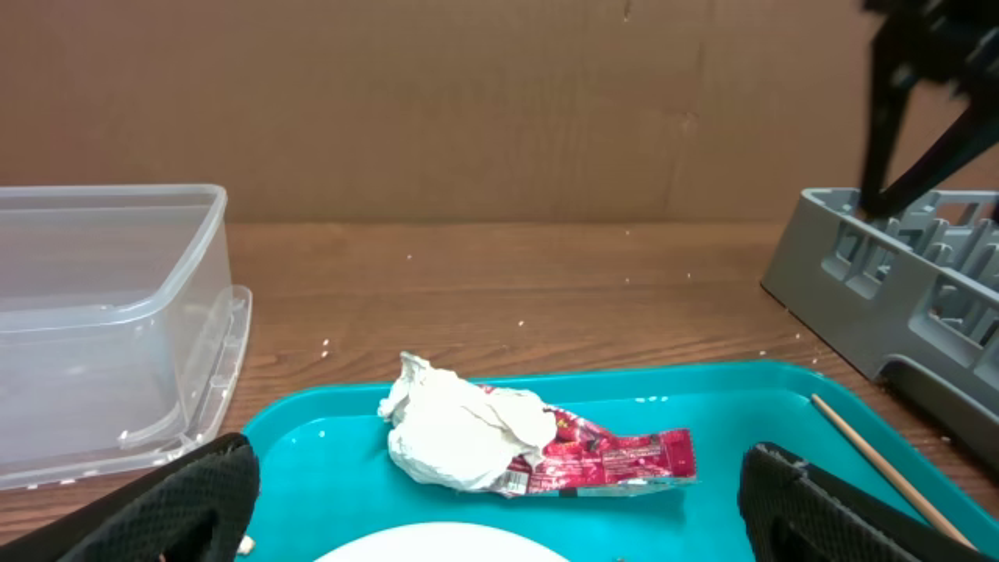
[request] hmm, the grey dish rack at (885, 283)... left of my hand or right? Use a full sentence.
[reply] From the hand's current position, the grey dish rack at (885, 283) is to the right.
[request] What forward distance along the gripper's axis separates the fingertips from the grey dish rack at (885, 283)? Use a full sentence.
[reply] The along-axis distance from the fingertips to the grey dish rack at (885, 283) works out to 0.282 m.
